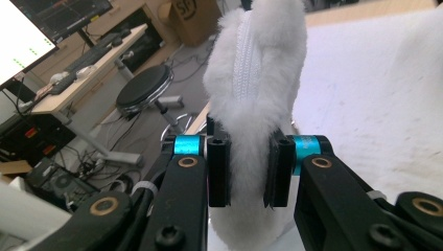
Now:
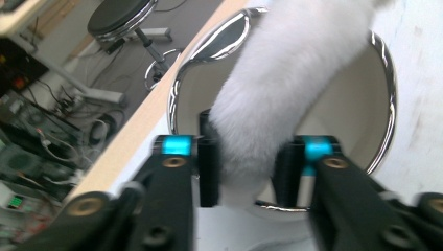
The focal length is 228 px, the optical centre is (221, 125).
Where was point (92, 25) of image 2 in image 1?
[120, 100]
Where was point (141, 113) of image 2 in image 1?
hidden
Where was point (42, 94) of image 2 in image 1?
[68, 158]
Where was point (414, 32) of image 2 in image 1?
[340, 104]
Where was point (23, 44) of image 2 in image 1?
[61, 118]
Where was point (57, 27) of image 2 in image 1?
[88, 102]
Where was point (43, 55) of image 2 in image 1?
[74, 125]
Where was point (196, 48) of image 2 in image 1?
[202, 127]
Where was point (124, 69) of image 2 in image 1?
[142, 133]
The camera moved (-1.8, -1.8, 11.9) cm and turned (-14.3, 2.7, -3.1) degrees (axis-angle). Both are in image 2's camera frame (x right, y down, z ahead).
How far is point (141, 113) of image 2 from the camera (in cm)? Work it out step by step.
Same point in image 1: hidden, so can't triangulate
Depth by eye ≈ 33.1 cm
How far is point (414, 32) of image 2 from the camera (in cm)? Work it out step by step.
Same point in image 1: (340, 104)
Lens distortion: small
With the camera's turn undone = (340, 104) rotated by (14.3, -2.7, 3.1) degrees = (335, 52)
Shift in x = 335 - 414 = -79 px
Pixels from centre = 335 - 221 = 114 px
Depth = (focal length × move right - pixels from centre × move ahead) / shift = (228 × (-1.8) - 114 × 11.9) / (-79) = (-410.4 - 1356.6) / (-79) = -1767 / (-79) = 22.4 cm
